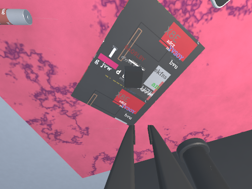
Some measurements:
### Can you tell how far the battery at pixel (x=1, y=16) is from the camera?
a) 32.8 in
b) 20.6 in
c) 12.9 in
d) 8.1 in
d) 8.1 in

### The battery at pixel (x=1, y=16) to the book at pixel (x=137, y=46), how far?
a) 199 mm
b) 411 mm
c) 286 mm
a) 199 mm

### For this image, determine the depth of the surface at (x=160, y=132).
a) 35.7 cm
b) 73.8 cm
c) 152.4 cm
a) 35.7 cm

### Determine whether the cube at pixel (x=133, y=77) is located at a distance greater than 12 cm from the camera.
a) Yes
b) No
a) Yes

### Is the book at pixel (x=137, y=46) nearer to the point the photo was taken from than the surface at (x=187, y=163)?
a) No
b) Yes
b) Yes

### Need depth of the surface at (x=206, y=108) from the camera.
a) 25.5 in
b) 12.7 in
b) 12.7 in

